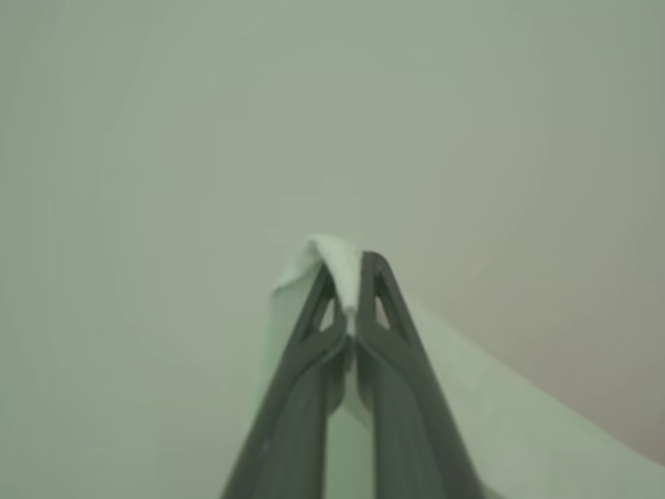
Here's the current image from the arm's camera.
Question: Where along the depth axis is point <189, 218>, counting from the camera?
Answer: Roughly 22.2 centimetres.

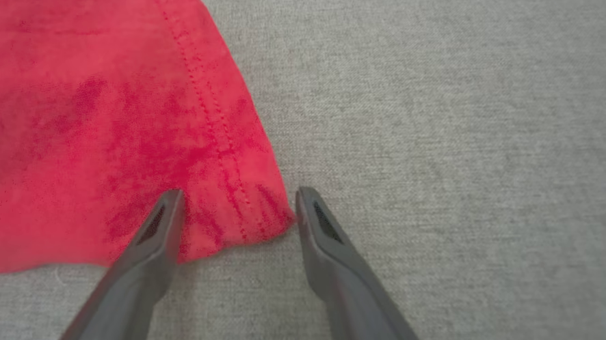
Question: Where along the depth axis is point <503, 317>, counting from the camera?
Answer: Roughly 9.1 centimetres.

